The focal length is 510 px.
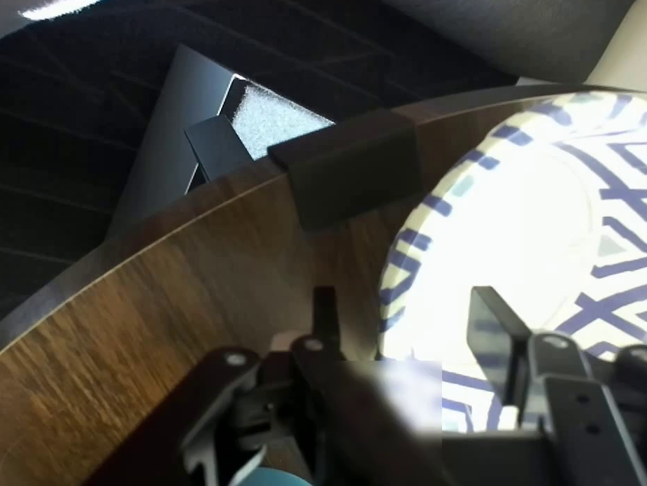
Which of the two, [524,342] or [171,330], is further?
[171,330]

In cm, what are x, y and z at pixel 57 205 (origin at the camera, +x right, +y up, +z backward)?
(-57.7, 8.1, -110.5)

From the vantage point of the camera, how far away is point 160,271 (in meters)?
0.175

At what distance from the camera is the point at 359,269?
0.683 feet

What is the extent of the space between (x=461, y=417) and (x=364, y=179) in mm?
113

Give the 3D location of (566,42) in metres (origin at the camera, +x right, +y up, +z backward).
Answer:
(0.494, 0.409, -1.062)

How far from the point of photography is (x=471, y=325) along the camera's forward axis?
167 mm

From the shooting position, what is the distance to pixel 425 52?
4.262 ft

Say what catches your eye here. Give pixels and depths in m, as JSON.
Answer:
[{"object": "white bowl", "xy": [538, 234], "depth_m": 0.231}, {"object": "brown table", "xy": [192, 274], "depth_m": 0.180}]

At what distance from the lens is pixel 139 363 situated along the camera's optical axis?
187 millimetres

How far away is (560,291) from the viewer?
9.86 inches

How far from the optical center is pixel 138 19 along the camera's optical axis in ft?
3.334

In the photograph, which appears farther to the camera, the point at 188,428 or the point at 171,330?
the point at 171,330

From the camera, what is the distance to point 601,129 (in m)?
0.184

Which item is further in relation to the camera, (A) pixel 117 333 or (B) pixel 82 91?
(B) pixel 82 91

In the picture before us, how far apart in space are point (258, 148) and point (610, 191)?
45.9cm

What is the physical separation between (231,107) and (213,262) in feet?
1.521

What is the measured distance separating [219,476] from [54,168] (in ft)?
3.717
